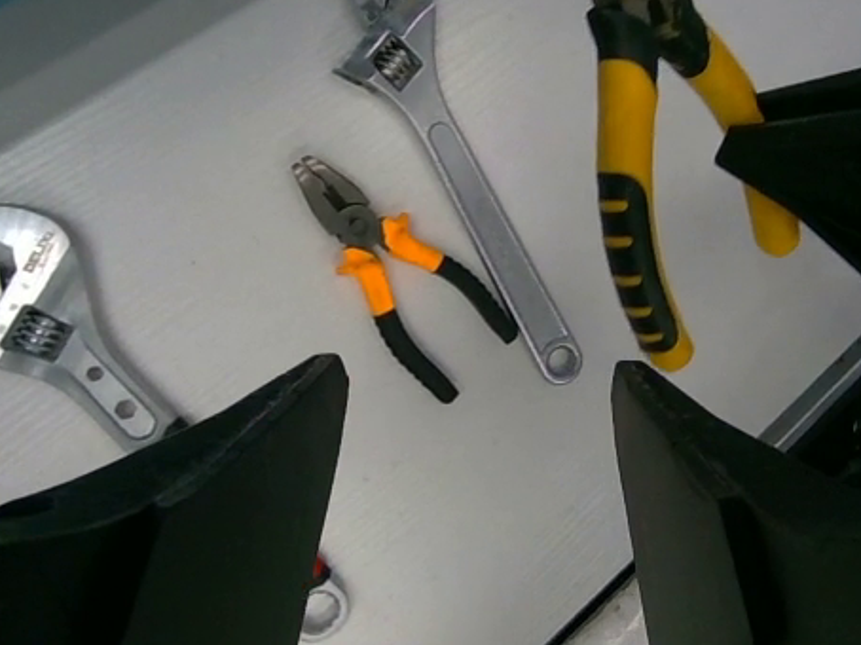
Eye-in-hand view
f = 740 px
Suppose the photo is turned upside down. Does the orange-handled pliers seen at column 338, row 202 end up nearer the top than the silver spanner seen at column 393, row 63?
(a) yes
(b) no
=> (a)
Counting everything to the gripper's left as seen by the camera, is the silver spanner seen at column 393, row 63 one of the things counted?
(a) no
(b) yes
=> (b)
